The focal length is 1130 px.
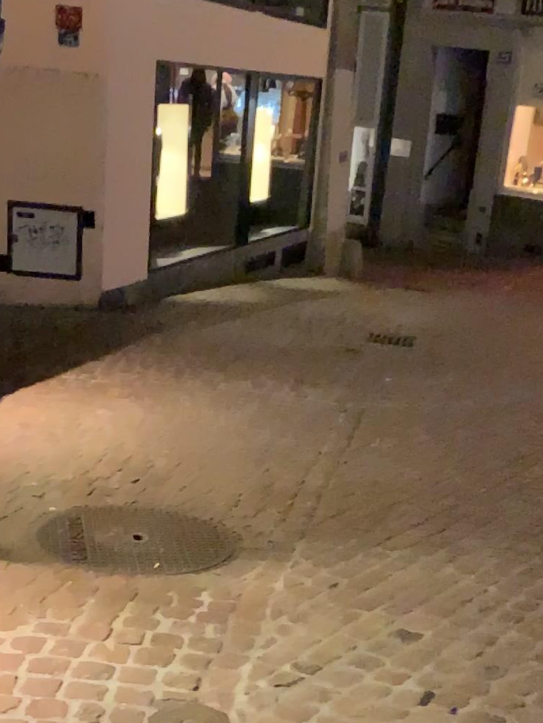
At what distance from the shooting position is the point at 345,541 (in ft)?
12.8

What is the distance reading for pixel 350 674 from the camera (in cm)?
286

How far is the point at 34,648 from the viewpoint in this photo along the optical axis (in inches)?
115

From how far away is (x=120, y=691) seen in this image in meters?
2.73

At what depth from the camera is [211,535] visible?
3.90 metres

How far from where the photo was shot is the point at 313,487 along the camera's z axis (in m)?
4.53
